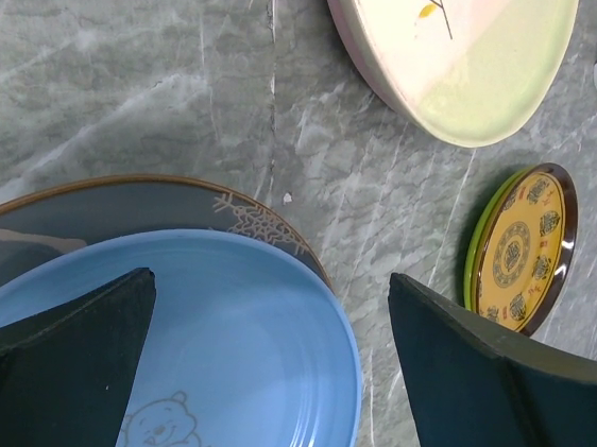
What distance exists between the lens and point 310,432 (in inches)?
8.81

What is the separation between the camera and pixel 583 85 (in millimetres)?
378

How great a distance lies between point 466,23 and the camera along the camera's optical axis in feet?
0.700

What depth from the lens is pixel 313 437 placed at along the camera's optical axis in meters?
0.224

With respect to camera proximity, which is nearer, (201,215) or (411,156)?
(201,215)

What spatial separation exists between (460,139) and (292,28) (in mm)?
102

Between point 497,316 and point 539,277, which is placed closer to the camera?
point 497,316

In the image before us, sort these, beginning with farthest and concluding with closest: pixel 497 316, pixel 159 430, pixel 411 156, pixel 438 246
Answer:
1. pixel 497 316
2. pixel 438 246
3. pixel 411 156
4. pixel 159 430

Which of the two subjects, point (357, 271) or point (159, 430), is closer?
point (159, 430)

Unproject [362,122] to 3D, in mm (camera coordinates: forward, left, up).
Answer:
(237, -36, 57)

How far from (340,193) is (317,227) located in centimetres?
2.4

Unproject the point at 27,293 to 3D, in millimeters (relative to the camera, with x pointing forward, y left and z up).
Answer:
(127, 86, -22)

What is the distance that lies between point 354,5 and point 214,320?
5.59 inches

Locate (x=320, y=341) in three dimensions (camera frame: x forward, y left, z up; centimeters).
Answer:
(21.1, -1.1, -6.0)

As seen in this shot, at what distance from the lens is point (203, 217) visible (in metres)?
0.170

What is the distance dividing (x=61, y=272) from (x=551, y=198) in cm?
36.3

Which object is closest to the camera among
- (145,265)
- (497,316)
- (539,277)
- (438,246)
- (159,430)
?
(145,265)

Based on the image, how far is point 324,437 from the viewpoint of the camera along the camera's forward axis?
0.727 feet

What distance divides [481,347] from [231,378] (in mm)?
143

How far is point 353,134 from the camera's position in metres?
0.234

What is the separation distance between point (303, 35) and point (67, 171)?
126 mm

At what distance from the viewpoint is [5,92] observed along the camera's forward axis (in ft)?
0.464

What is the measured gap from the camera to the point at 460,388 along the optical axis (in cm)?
8.7
